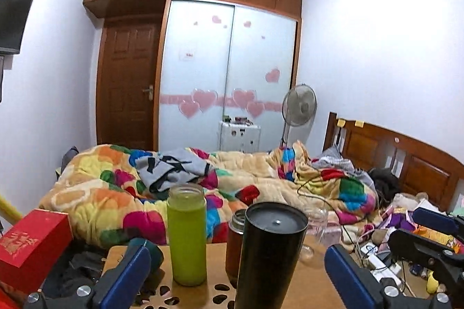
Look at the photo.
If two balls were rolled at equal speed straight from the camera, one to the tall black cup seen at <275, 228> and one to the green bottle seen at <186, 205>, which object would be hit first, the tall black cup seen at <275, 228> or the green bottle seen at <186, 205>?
The tall black cup

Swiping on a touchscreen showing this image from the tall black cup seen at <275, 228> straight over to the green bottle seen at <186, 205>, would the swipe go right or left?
Left

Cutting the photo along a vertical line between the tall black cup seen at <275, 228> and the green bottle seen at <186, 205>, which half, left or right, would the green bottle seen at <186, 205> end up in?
Left

